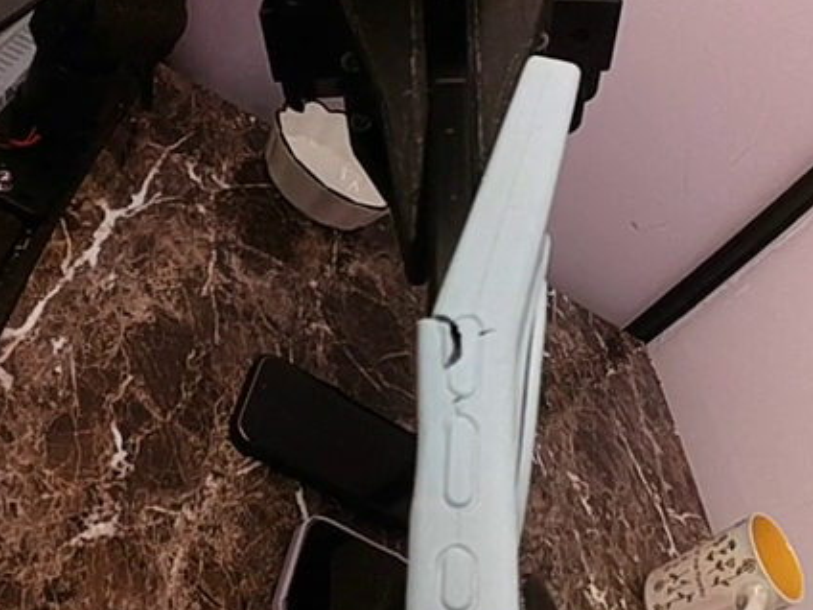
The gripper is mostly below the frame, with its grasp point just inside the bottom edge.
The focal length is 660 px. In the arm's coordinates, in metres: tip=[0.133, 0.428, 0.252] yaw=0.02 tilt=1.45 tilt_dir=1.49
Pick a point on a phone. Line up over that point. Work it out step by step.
Phone: at (338, 578)
Spot straight below the gripper: below the image
Gap right in the image ≈ 0.100 m
Gap up in the image ≈ 0.128 m
Image right, in the arm's axes = (cos(yaw), sin(yaw)) = (cos(0.02), sin(0.02)) = (1.000, 0.020)
Image up, in the arm's axes = (-sin(yaw), cos(yaw)) = (-0.020, 1.000)
Move = gap right * image right + gap up * image up = 0.100 * (1.000, 0.020) + 0.128 * (-0.020, 1.000) = (0.097, 0.130) m
New position = tip + move = (0.133, 0.428) + (0.097, 0.130) = (0.230, 0.558) m
Length of the move = sqrt(0.097^2 + 0.130^2) = 0.162 m
Lined up before moving (within 0.02 m)? 0.162 >= 0.02, so no
